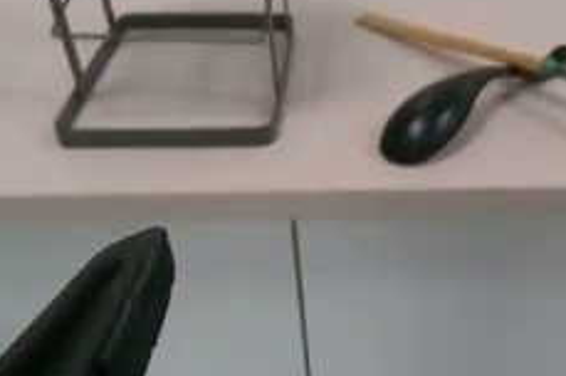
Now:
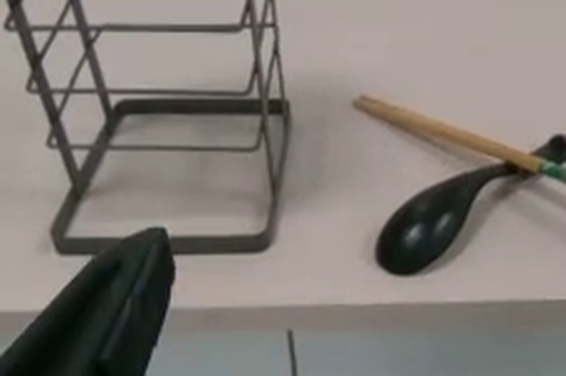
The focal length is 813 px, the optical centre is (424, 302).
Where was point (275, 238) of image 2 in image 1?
[279, 133]
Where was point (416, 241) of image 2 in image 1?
[419, 133]
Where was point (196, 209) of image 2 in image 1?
[200, 109]
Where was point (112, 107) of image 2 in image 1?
[116, 19]
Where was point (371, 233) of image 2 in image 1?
[375, 127]
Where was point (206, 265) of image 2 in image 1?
[212, 158]
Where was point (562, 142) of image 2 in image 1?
[565, 51]
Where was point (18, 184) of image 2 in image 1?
[24, 88]
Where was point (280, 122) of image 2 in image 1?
[284, 36]
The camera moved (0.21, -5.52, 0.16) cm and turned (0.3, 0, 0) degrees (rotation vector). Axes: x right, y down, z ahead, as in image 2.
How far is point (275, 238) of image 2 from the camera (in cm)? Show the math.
Same point in image 1: (279, 133)
Lens distortion: small
Corrected for the turn = (279, 133) rotated by (-0.3, 0, 0) degrees = (279, 137)
Parallax in y = 137 - 238 = -101 px
Pixels from centre = 137 - 302 = -165 px
Depth = (focal length * move down - pixels from centre * move ahead) / parallax = (813 * (-5.52) - (-165) * 0.16) / (-101) = (-4487.76 - (-26.4)) / (-101) = -4461.36 / (-101) = 44.2 cm
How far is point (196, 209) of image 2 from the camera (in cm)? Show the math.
Same point in image 1: (200, 109)
Lens distortion: small
Corrected for the turn = (200, 109) rotated by (-0.3, 0, 0) degrees = (200, 113)
Parallax in y = 113 - 209 = -96 px
Pixels from centre = 113 - 302 = -189 px
Depth = (focal length * move down - pixels from centre * move ahead) / parallax = (813 * (-5.52) - (-189) * 0.16) / (-96) = (-4487.76 - (-30.24)) / (-96) = -4457.52 / (-96) = 46.4 cm
